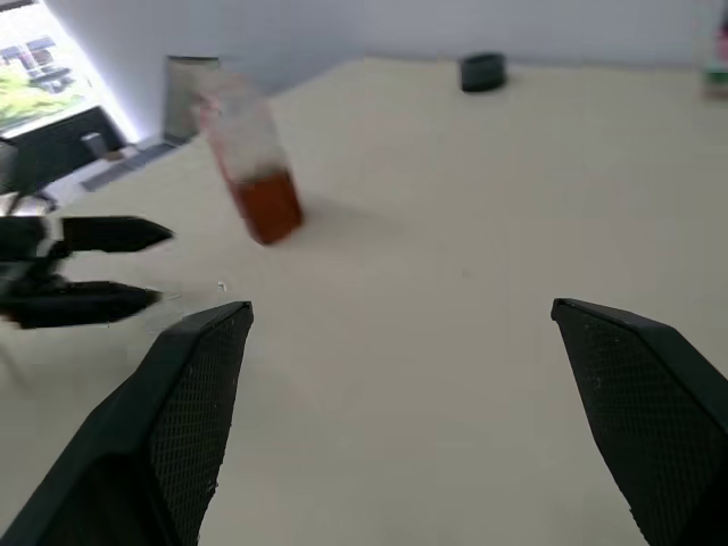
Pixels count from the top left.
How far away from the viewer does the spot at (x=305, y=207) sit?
The camera is 49.5 cm from the spot at (x=305, y=207).
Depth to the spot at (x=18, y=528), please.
I'd estimate 5.1 cm.
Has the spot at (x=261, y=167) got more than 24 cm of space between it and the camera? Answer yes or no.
yes
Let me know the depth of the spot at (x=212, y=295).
40.7 cm, roughly.
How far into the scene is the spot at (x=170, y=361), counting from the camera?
That's 6.8 cm.
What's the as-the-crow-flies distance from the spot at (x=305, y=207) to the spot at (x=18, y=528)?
45.6 cm
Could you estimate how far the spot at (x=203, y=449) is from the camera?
7.2 cm or so.
